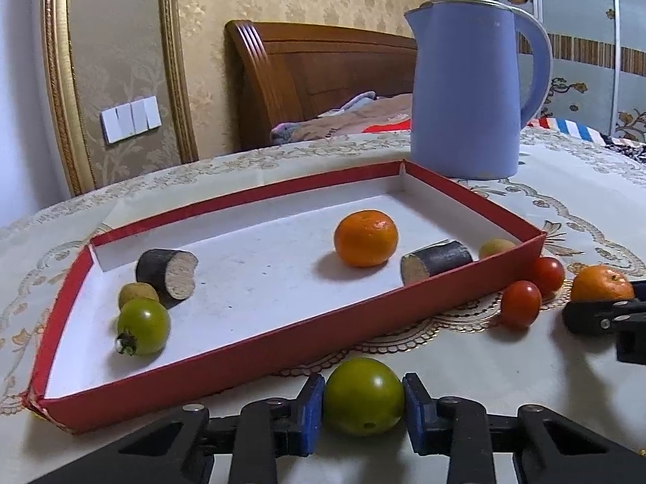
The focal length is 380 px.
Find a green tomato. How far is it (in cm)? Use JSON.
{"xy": [363, 397], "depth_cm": 13.7}
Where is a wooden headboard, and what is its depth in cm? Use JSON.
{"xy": [315, 79], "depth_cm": 131.0}
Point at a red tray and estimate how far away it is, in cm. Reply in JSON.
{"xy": [265, 355], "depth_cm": 17.2}
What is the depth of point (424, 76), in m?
0.408
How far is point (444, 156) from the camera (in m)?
0.436
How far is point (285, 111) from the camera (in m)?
1.169
